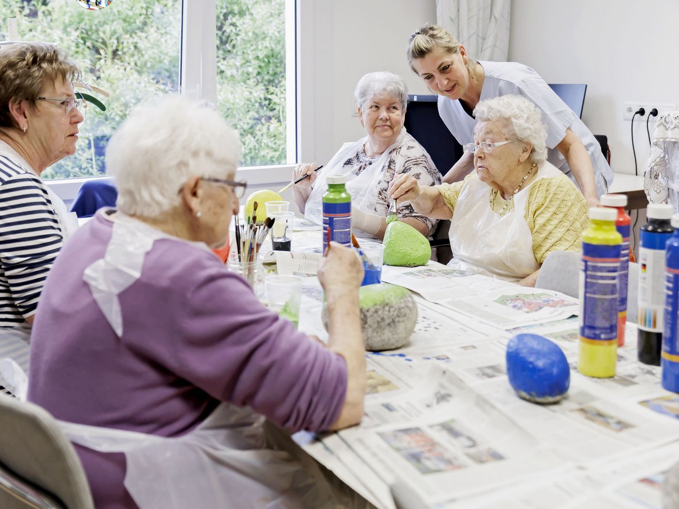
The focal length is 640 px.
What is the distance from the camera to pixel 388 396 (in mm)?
1056

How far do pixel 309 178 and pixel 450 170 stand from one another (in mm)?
604

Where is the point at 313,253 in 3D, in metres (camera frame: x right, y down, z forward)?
(-0.08, 0.00, 1.88)

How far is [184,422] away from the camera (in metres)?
0.98

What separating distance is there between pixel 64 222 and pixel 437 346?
971 mm

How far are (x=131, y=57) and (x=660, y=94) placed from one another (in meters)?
2.82

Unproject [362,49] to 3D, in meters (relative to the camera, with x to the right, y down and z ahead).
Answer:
(0.14, -1.27, 4.00)

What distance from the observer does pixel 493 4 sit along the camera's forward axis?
13.6ft

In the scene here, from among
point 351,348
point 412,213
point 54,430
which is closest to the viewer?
point 54,430

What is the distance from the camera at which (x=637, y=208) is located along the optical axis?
3059 mm

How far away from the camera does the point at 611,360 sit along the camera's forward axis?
108 cm

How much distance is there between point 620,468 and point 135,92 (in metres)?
3.24

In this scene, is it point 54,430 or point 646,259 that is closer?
point 54,430

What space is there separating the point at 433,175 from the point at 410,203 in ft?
0.74

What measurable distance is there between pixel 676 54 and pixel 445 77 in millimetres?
1593

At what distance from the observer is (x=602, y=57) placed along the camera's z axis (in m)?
3.69

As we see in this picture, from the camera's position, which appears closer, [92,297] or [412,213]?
[92,297]

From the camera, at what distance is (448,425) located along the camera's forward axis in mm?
960

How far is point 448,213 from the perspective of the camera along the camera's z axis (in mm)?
2379

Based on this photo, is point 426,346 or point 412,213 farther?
point 412,213

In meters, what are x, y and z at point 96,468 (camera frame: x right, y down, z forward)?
(-0.36, 0.32, 0.95)

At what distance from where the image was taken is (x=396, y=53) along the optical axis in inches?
162

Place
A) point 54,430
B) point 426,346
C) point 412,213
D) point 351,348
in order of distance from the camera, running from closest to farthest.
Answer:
point 54,430
point 351,348
point 426,346
point 412,213
